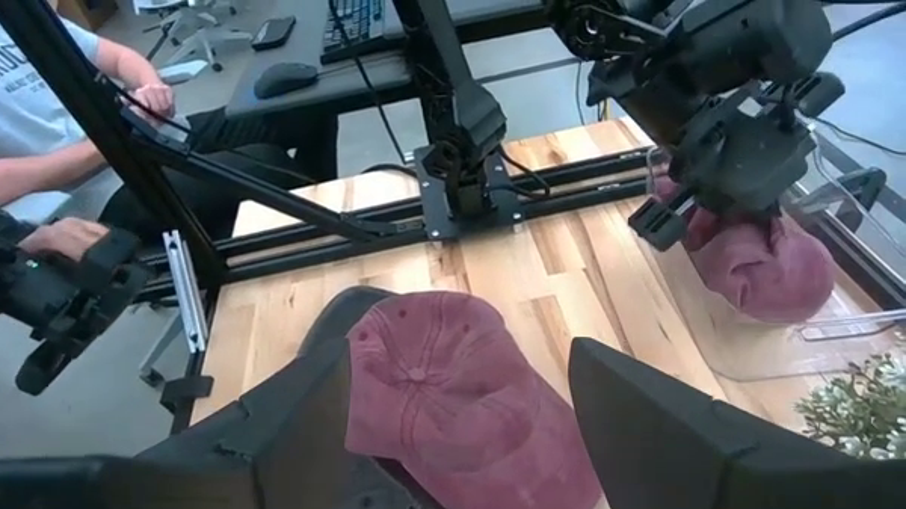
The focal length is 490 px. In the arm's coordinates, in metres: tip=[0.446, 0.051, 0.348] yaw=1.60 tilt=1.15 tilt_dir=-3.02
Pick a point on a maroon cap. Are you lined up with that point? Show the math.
Maroon cap: at (453, 399)
Spot straight below the gripper: below the image
Offset right in the image ≈ -0.039 m
Offset up in the image ≈ 0.161 m
Image right, in the arm's axes = (cos(yaw), sin(yaw)) = (cos(1.60), sin(1.60)) = (-0.029, 1.000)
Image up, in the arm's axes = (-sin(yaw), cos(yaw)) = (-1.000, -0.029)
Move = offset right × image right + offset up × image up = -0.039 × (-0.029, 1.000) + 0.161 × (-1.000, -0.029) = (-0.160, -0.044) m
Target = tip + move = (0.446, 0.051) + (-0.160, -0.044) = (0.286, 0.007) m
Distance to move = √((-0.160)² + (-0.044)²) = 0.166 m
Lined up (within 0.02 m)? 0.166 ≥ 0.02, so no
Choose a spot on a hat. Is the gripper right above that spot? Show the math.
Hat: at (763, 263)
Spot straight below the gripper: below the image
Offset right in the image ≈ 0.217 m
Offset up in the image ≈ 0.211 m
Image right, in the arm's axes = (cos(yaw), sin(yaw)) = (cos(1.60), sin(1.60)) = (-0.029, 1.000)
Image up, in the arm's axes = (-sin(yaw), cos(yaw)) = (-1.000, -0.029)
Move = offset right × image right + offset up × image up = 0.217 × (-0.029, 1.000) + 0.211 × (-1.000, -0.029) = (-0.217, 0.211) m
Target = tip + move = (0.446, 0.051) + (-0.217, 0.211) = (0.229, 0.262) m
Distance to move = √((-0.217)² + 0.211²) = 0.303 m
Lined up (within 0.02 m)? 0.303 ≥ 0.02, so no
